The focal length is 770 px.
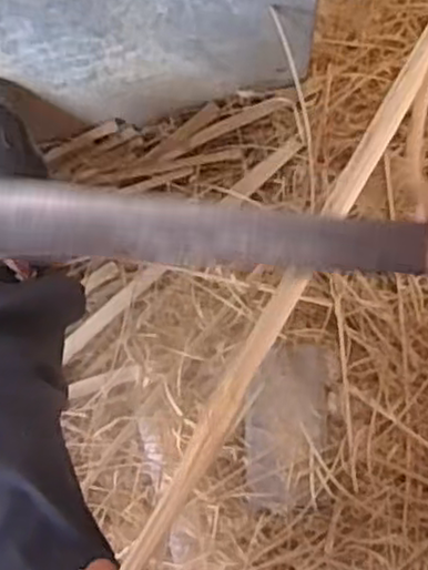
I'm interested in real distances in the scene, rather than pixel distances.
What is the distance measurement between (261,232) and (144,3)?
0.572m

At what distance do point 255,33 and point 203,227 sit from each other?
65.4 cm

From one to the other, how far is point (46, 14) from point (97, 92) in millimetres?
160

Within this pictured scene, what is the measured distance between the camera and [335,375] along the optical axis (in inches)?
39.58

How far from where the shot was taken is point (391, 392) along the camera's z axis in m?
0.974

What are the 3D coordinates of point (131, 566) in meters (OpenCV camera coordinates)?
(-0.045, 0.154, 0.416)

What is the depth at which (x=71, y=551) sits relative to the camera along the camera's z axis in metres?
0.525

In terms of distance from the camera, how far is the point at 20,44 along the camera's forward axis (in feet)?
2.923

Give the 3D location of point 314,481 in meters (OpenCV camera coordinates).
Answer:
(0.121, 0.236, 0.910)

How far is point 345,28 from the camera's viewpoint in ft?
3.905

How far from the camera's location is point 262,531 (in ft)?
2.923

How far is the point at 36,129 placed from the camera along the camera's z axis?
1.027 metres

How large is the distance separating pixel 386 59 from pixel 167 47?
0.347 meters

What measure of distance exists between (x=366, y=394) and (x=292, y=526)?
0.190 metres

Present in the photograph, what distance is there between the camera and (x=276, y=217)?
0.408 m

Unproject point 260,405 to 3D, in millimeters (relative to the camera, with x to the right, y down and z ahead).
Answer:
(58, 150, 947)

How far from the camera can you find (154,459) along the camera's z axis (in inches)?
37.74
